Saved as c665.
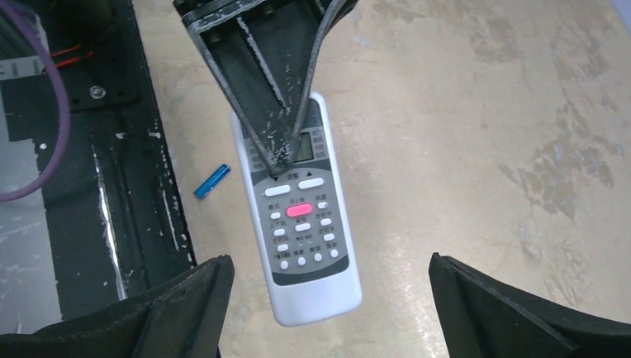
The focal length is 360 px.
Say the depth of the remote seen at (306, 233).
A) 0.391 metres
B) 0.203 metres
B)
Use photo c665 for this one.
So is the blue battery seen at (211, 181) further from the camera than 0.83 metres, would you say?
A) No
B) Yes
A)
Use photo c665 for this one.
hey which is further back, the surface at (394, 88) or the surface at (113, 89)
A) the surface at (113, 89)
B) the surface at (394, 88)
B)
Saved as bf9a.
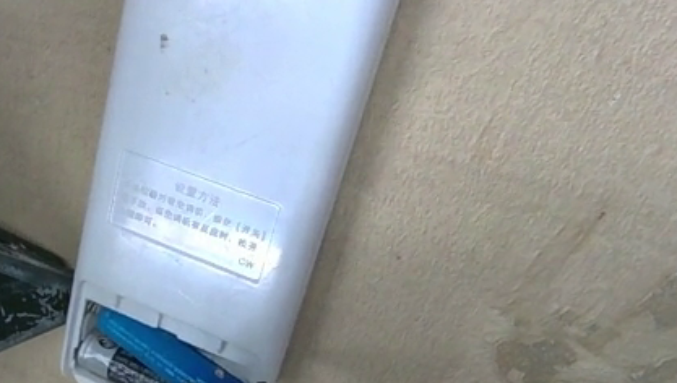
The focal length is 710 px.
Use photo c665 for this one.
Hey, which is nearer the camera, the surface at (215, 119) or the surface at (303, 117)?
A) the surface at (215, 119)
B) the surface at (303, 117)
B)
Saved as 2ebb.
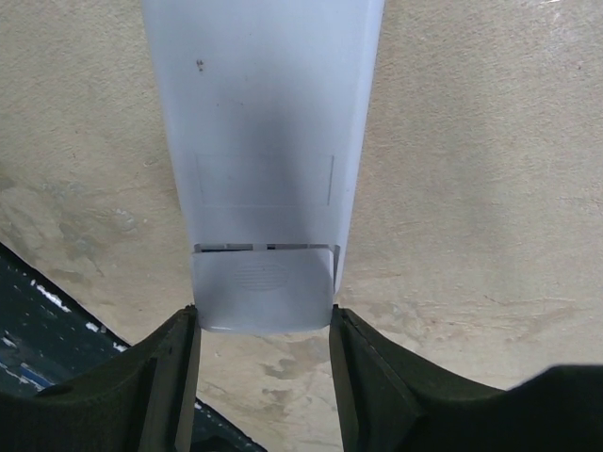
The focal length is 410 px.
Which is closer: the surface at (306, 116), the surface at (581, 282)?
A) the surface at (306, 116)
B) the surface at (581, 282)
A)
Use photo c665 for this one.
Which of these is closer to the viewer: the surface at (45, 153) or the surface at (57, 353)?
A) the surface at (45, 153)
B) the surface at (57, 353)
B)
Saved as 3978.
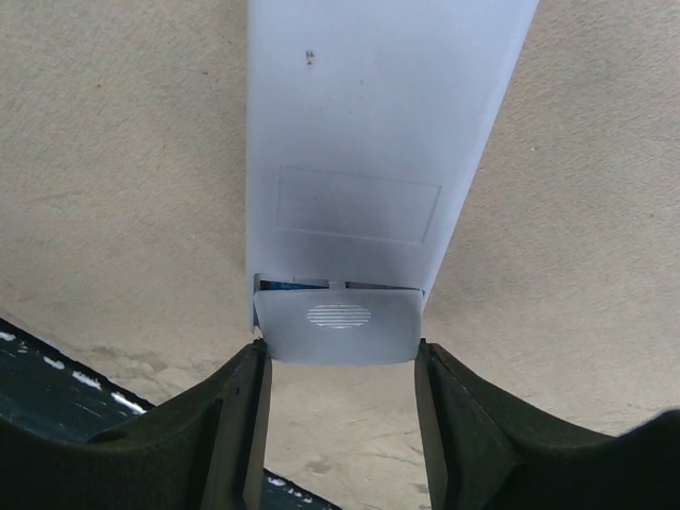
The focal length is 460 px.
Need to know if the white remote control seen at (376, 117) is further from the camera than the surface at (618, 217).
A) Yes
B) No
B)
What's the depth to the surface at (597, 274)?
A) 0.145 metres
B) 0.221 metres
A)
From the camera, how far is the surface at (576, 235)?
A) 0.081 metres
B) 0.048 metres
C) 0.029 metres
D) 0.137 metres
D)
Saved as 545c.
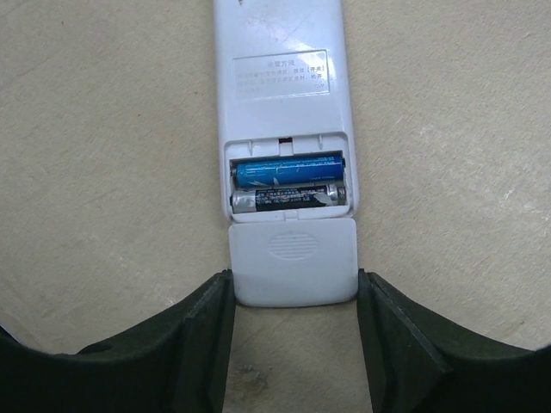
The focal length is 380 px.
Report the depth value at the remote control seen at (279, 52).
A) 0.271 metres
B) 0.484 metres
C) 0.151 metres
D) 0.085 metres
C)
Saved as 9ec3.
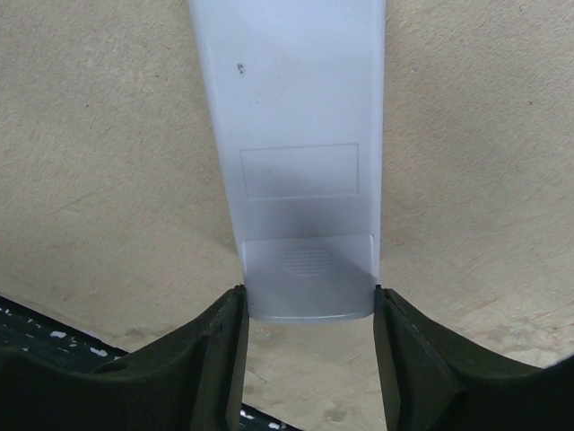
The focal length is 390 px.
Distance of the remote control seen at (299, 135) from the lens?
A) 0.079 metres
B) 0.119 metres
B)
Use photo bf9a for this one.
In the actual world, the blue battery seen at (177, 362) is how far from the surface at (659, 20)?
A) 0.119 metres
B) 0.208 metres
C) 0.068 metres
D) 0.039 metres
A)
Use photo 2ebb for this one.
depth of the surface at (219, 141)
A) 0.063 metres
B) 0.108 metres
B)
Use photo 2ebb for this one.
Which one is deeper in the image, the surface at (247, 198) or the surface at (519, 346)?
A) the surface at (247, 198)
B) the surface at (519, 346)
B)
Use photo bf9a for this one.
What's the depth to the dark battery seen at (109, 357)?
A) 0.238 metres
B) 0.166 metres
B)
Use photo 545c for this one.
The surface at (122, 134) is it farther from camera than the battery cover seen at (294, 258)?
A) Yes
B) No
A)
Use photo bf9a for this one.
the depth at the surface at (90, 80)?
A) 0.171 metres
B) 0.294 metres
A)
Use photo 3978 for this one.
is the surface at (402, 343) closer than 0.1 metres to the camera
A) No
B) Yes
A)
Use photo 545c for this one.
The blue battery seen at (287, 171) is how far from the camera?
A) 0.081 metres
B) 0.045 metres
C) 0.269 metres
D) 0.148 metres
D)
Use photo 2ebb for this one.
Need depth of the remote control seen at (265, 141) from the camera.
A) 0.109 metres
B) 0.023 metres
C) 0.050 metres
A)
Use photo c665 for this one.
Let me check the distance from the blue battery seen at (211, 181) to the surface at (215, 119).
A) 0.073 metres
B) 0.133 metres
A)
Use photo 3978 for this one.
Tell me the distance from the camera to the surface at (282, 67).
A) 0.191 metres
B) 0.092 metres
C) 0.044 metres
B)
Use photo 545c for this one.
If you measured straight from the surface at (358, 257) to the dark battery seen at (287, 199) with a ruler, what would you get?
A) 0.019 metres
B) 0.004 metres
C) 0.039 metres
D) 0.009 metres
C)
